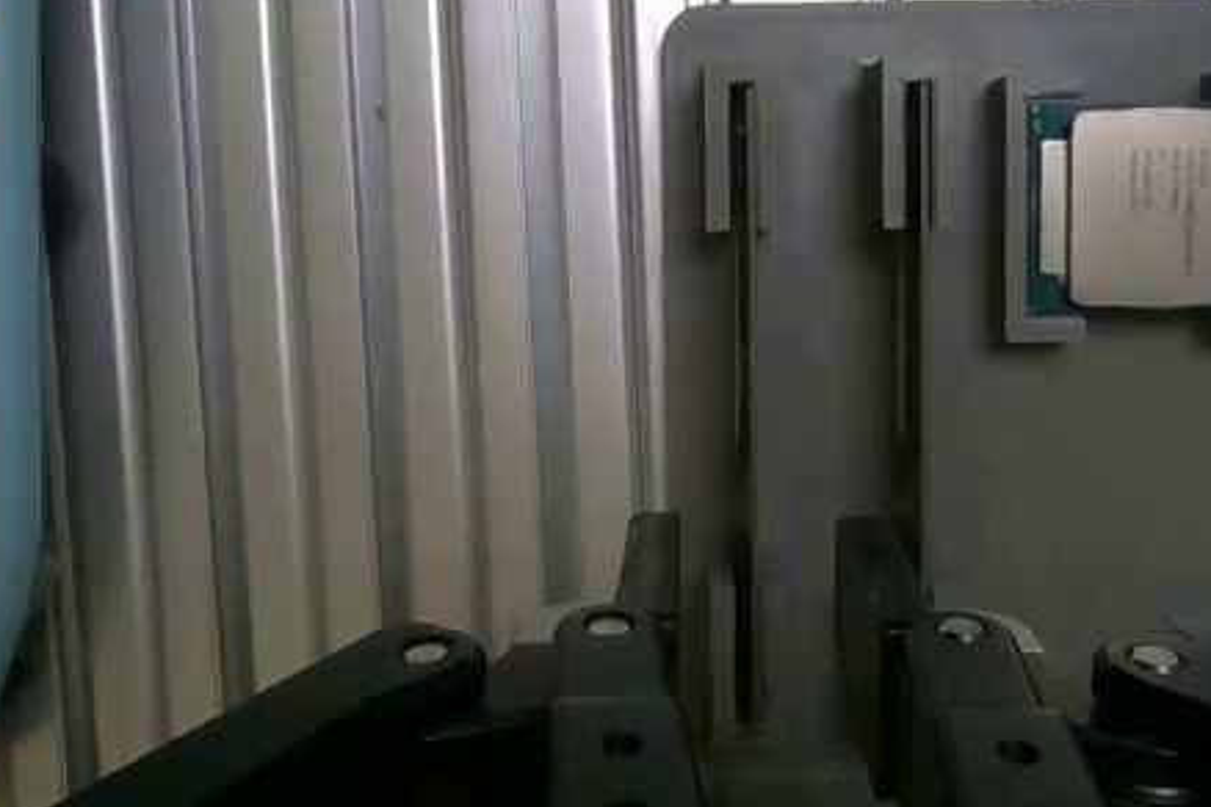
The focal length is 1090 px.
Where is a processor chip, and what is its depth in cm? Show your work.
Location: (1157, 175)
Endpoints: (1158, 109), (1158, 308)
Apparent size = 308 − 109 = 199 px
Real size ≈ 4.2 cm
Distance from the camera = focal length × real size ÷ apparent size = 1090 × 4.2 ÷ 199 = 23.0 cm
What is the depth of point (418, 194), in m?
0.254
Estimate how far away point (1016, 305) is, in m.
0.234
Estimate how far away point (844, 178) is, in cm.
24.4
